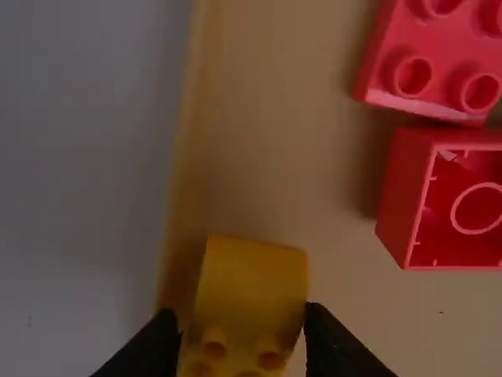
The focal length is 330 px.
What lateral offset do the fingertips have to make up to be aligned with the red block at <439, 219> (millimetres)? right by 50
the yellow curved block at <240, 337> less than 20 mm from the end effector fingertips Yes.
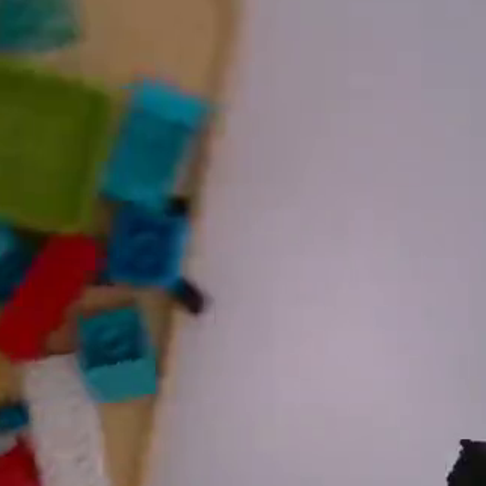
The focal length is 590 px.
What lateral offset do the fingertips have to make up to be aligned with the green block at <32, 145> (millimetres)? left by 61
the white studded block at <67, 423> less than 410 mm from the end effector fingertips Yes.
